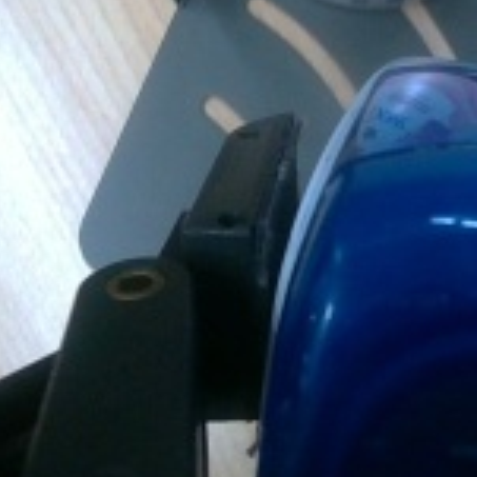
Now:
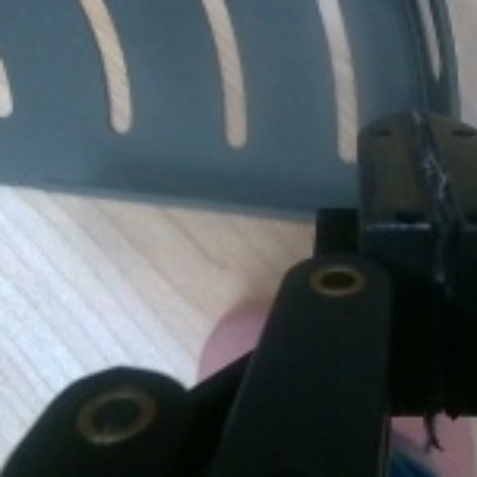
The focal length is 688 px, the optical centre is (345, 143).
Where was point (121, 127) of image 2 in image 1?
hidden
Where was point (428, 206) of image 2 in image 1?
on the gripper
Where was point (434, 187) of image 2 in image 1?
on the gripper
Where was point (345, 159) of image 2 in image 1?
out of view
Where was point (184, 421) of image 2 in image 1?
on the gripper
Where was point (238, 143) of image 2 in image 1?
out of view
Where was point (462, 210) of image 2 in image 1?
on the gripper
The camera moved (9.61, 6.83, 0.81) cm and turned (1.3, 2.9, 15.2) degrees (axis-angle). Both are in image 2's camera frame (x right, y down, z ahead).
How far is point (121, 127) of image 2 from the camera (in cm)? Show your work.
Same point in image 1: hidden, so can't triangulate
Depth by eye ≈ 24.4 cm
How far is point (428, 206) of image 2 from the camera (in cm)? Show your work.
Same point in image 1: it moves with the camera, so can't triangulate
Depth by eye ≈ 9.0 cm
